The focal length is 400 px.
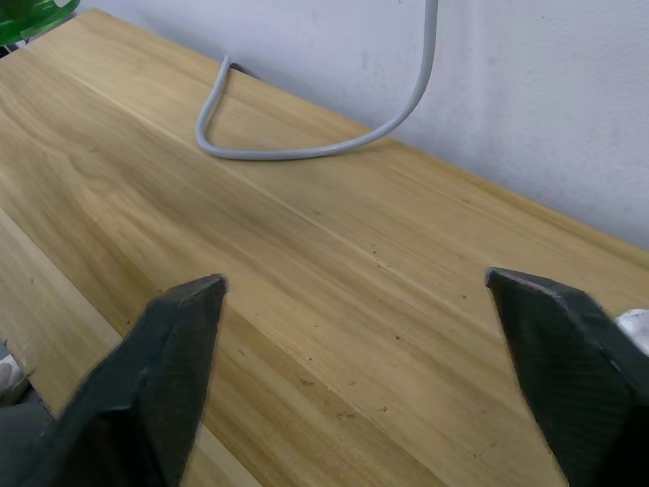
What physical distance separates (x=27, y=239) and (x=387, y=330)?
0.288 metres

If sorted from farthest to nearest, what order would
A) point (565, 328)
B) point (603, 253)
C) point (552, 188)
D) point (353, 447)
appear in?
point (552, 188) → point (603, 253) → point (353, 447) → point (565, 328)

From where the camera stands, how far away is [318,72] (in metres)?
0.373

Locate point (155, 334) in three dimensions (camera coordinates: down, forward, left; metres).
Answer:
(0.016, 0.068, 0.029)

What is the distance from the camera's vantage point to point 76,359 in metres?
0.248

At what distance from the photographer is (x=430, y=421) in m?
0.202

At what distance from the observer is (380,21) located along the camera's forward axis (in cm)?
29.1

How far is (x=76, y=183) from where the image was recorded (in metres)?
0.337

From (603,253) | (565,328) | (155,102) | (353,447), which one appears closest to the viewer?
(565,328)

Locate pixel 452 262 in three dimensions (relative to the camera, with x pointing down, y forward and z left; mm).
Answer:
(12, 253, -80)

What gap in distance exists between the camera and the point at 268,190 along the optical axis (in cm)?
30.6

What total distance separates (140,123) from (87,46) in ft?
0.615

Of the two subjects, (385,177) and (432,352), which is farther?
(385,177)

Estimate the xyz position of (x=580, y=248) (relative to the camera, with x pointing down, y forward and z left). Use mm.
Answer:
(3, 250, -161)

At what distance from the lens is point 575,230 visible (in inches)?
10.16

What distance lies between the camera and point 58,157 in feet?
1.176

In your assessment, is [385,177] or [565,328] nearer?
[565,328]

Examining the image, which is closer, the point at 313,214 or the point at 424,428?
the point at 424,428

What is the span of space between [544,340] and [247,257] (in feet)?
0.717

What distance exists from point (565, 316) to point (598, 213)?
264mm

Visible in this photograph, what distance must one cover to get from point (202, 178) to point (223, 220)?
0.052 metres

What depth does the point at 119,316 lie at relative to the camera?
0.262 m

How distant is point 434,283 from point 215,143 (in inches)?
8.64
